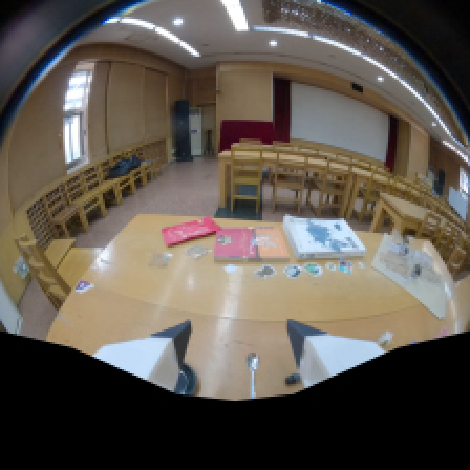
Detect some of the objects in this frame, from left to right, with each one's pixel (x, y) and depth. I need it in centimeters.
1. small sticker: [162, 259], 54.2 cm
2. red packet: [173, 236], 63.2 cm
3. black speaker: [181, 108], 440.1 cm
4. small sticker: [196, 250], 58.2 cm
5. wooden chair: [246, 162], 198.5 cm
6. metal spoon: [252, 359], 29.5 cm
7. red and orange book: [254, 242], 59.1 cm
8. small sticker: [265, 271], 50.6 cm
9. wooden chair: [282, 156], 204.6 cm
10. small sticker: [292, 271], 50.5 cm
11. small sticker: [313, 269], 50.9 cm
12. white projection screen: [317, 114], 497.2 cm
13. wooden chair: [332, 183], 223.7 cm
14. small sticker: [345, 265], 51.9 cm

